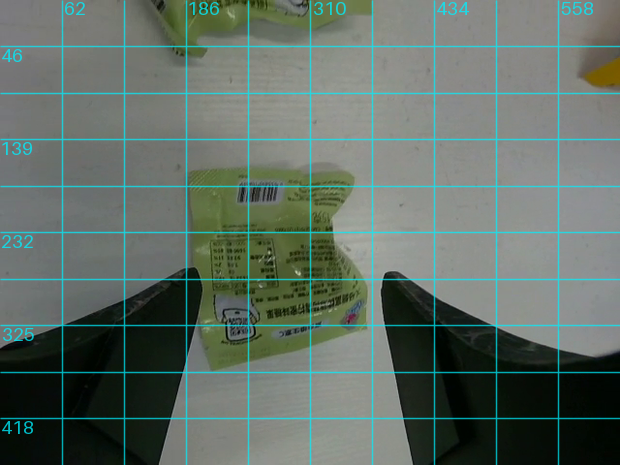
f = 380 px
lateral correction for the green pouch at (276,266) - left: 0.7 centimetres
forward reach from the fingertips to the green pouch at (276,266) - 2.1 centimetres
